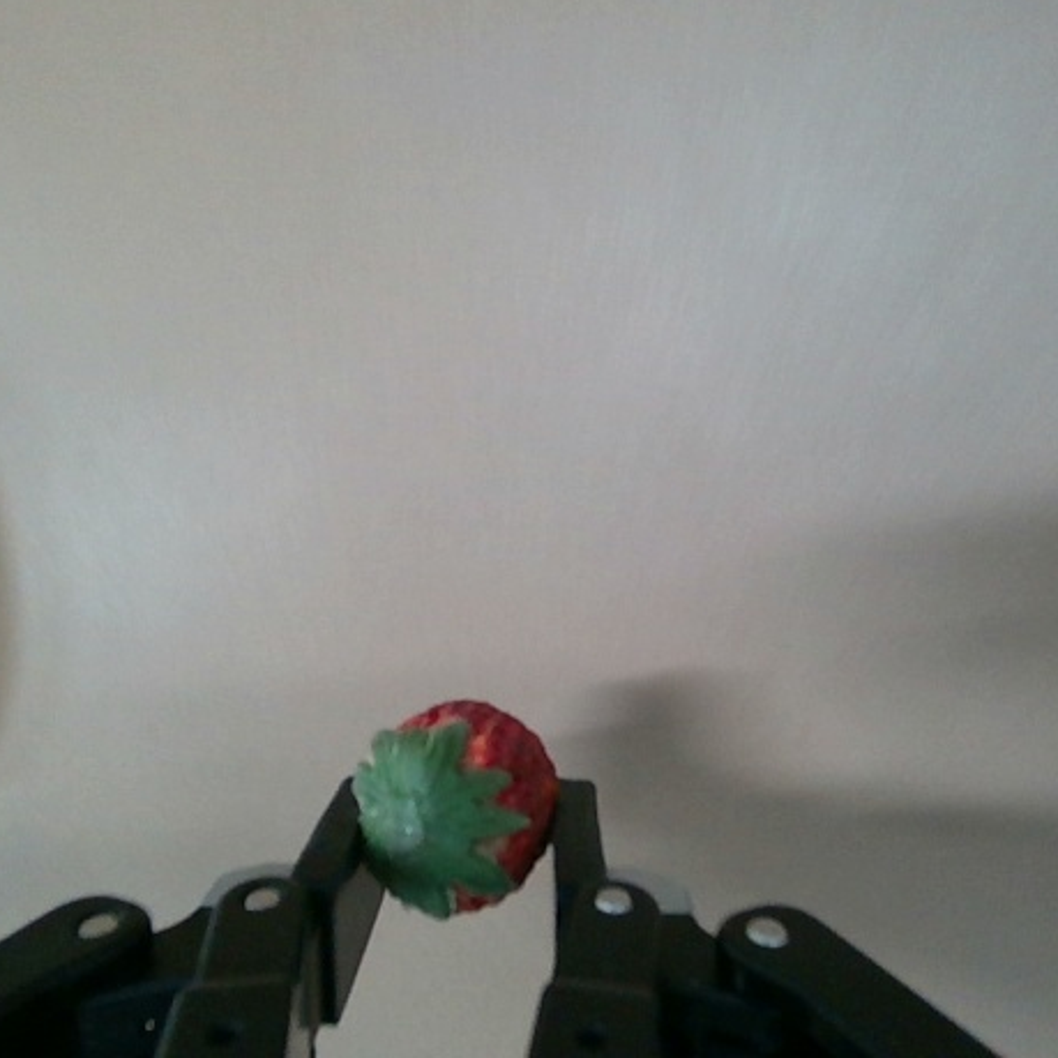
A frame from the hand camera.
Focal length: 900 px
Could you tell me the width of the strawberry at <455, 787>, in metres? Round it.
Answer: 0.03 metres
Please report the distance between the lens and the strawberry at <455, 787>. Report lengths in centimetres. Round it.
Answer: 14 centimetres
